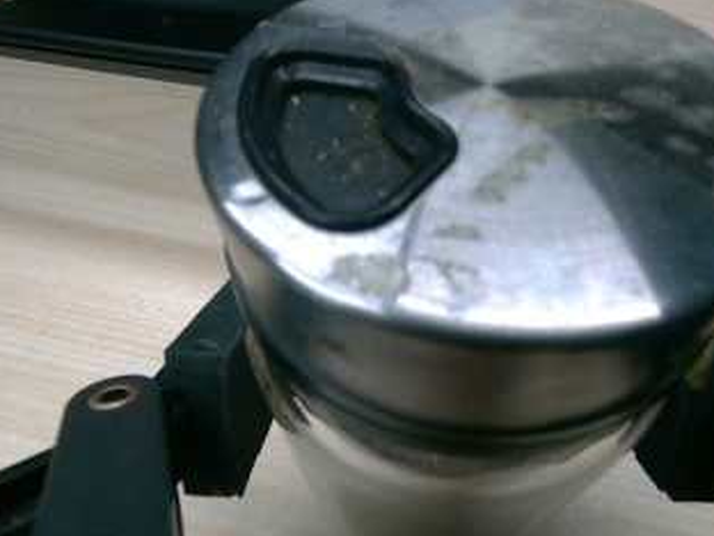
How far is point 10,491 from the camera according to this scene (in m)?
0.07

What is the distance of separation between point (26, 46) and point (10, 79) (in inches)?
0.98

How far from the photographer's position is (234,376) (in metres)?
0.07

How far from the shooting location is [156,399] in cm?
6.7

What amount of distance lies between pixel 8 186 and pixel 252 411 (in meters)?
0.22

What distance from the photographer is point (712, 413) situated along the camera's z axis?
0.225 feet

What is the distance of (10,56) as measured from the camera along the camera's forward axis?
0.31 meters

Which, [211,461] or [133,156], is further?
[133,156]

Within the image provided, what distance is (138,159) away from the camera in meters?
0.25

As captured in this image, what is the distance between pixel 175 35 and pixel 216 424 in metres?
0.28

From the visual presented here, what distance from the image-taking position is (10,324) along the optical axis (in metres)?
0.19

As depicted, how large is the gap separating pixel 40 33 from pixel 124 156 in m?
0.12

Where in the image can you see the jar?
[502,198]

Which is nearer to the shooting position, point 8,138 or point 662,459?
point 662,459

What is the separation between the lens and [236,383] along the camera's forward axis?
76 mm

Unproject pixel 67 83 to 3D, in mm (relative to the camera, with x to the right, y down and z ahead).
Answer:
(-162, -104, 288)

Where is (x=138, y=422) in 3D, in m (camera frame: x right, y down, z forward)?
(-0.027, 0.019, 0.063)

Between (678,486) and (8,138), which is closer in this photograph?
(678,486)
